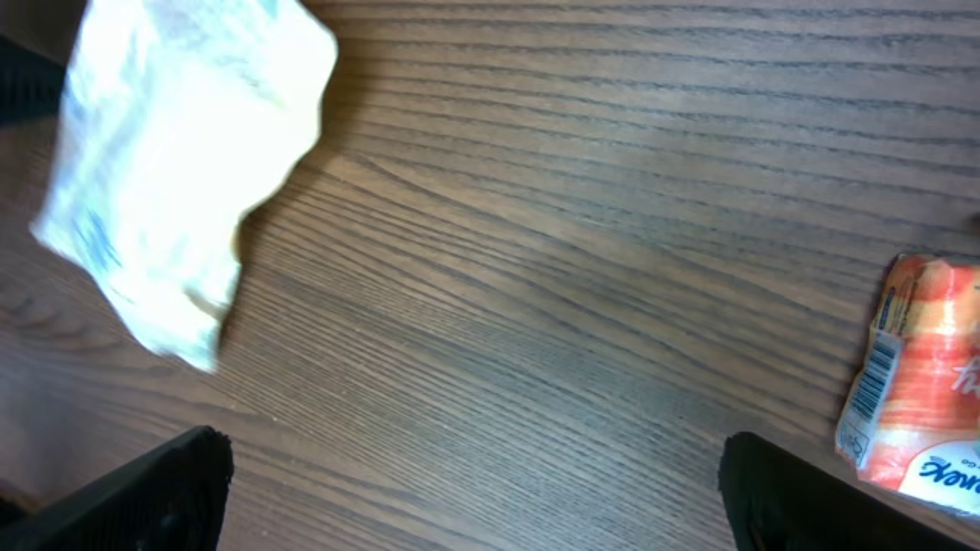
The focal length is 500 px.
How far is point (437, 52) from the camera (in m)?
0.21
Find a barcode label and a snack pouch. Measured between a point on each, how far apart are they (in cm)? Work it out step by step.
Barcode label: at (859, 423), depth: about 16.6 cm
Snack pouch: at (907, 427), depth: about 15.1 cm
Difference in the image plane: about 0.5 cm
Depth difference = 16.6 - 15.1 = 1.5 cm
Straight-line distance = sqrt(difference in the image plane^2 + depth difference^2) = sqrt(0.5^2 + 1.5^2) = 1.6 cm
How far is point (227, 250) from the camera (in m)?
0.28
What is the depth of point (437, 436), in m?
0.25
